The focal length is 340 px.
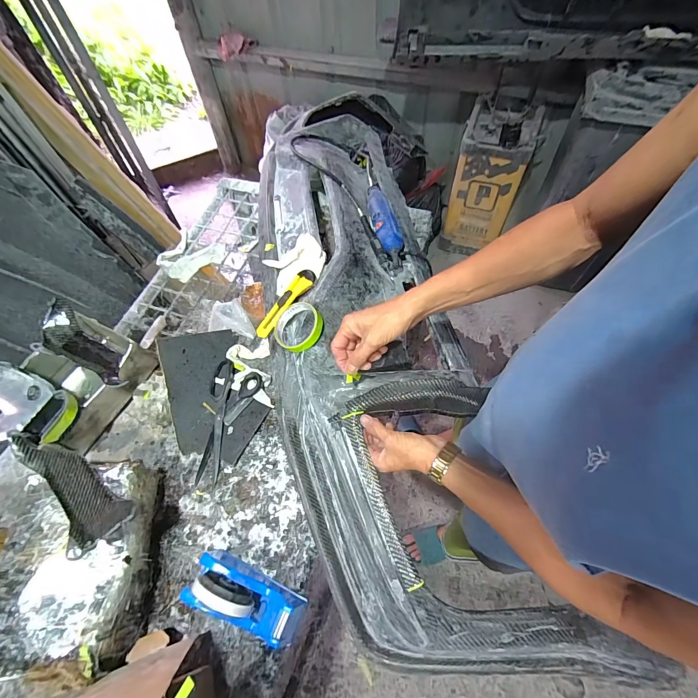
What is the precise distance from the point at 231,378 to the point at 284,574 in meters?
0.362

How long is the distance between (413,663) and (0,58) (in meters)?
2.036

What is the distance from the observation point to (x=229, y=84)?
212.7 cm

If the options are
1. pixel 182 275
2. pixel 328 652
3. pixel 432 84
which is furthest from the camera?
pixel 432 84

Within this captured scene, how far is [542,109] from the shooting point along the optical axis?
4.841 ft

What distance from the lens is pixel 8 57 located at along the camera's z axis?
122.7 cm

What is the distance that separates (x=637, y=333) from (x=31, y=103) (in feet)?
6.065

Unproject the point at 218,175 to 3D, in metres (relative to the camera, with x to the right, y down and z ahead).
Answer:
(-0.923, -1.215, 2.465)

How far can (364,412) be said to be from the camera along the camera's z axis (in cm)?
51.6

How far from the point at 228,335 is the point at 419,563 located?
1.003 metres

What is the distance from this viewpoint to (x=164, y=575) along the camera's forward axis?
1.737 ft

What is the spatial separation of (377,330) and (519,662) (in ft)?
1.469

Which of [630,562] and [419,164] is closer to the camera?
[630,562]

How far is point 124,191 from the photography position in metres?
1.461

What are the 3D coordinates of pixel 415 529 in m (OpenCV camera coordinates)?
(0.231, 0.638, 1.187)

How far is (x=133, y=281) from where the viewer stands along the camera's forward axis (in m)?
1.321

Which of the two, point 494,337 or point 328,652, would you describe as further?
point 494,337

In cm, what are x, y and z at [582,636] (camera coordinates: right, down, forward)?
(28.0, 34.6, 40.2)

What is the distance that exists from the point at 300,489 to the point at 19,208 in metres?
1.236

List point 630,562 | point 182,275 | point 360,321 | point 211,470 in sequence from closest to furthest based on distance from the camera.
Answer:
point 630,562 → point 360,321 → point 211,470 → point 182,275

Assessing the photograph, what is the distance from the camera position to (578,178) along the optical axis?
1.307m

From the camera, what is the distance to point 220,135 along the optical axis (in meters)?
2.316
